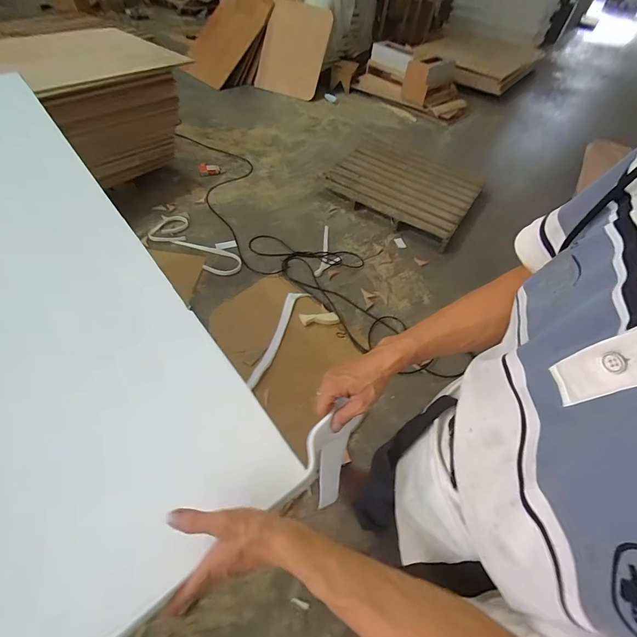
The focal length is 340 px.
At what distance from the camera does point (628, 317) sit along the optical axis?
0.186 metres

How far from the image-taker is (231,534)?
0.349m

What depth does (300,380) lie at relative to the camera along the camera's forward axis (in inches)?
59.45

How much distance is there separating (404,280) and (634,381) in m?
1.950

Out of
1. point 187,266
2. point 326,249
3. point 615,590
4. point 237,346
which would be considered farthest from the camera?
point 326,249

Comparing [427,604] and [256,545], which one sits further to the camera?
[256,545]

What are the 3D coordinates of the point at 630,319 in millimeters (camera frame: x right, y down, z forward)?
(168, 0, 185)

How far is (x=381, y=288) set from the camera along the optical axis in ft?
6.630

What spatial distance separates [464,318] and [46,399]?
0.888m

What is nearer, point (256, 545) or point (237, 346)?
point (256, 545)

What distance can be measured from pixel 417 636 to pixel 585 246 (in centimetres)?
33.0

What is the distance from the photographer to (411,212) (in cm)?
249.6

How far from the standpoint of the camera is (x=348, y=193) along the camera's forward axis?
2651 millimetres

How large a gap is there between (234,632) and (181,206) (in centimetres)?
236.0

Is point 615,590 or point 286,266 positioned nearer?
point 615,590

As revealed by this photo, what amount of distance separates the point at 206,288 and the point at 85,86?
127.0cm

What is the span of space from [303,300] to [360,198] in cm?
118.7

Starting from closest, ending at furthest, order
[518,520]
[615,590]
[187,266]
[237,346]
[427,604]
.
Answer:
[615,590]
[518,520]
[427,604]
[237,346]
[187,266]

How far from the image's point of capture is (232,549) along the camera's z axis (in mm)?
348

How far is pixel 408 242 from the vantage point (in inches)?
89.87

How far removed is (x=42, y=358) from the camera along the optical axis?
0.765 m

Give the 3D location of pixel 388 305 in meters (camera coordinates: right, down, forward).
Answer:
(0.398, -0.076, 1.939)

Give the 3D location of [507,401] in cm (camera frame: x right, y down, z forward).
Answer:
(15.4, 6.8, 27.9)
